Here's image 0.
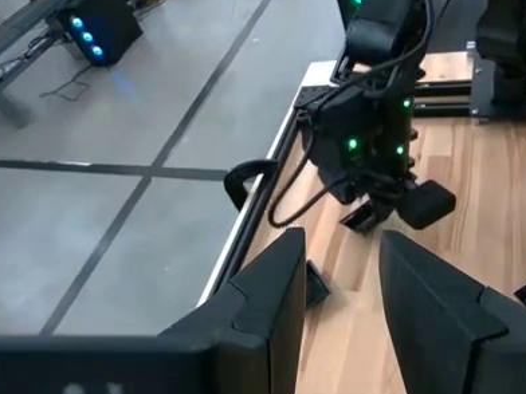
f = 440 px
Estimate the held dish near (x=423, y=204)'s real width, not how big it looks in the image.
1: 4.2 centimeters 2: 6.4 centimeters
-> 1
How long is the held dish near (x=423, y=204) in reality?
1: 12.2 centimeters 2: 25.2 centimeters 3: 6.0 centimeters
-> 3
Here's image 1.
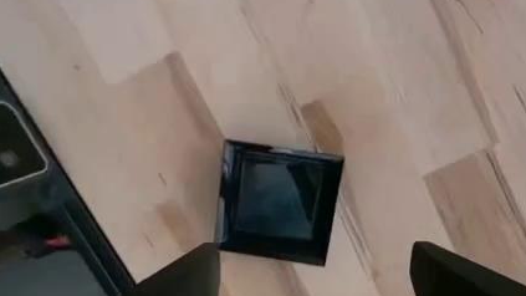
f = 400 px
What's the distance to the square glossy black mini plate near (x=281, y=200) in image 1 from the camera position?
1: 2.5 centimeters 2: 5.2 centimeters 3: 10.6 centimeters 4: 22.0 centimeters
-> 4
